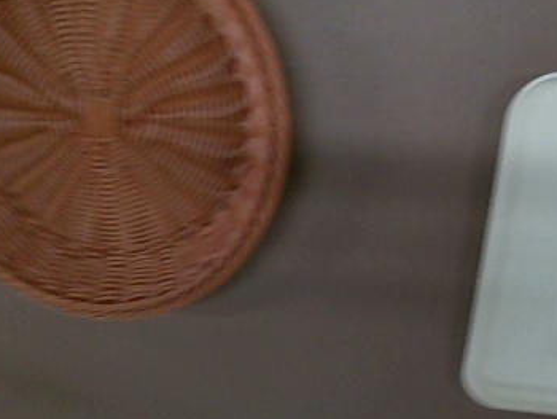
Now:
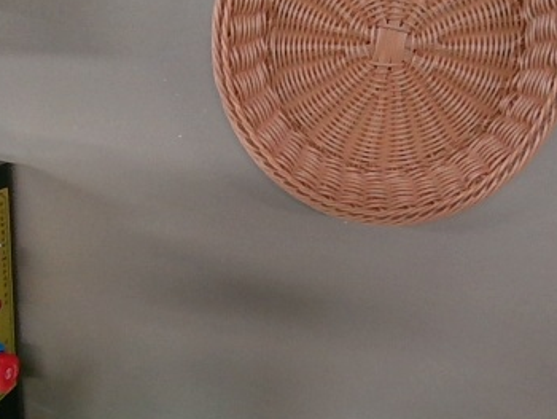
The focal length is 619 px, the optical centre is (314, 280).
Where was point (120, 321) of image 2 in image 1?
out of view
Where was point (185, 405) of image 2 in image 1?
out of view
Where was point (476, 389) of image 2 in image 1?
out of view
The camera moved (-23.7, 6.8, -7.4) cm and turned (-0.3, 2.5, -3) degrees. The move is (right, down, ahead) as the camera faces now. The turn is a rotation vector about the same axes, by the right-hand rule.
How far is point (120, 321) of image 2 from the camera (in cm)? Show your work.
Same point in image 1: out of view, so can't triangulate
Depth ≈ 67.4 cm
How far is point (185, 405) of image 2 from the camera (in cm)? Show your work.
Same point in image 1: out of view, so can't triangulate
Depth ≈ 70.4 cm
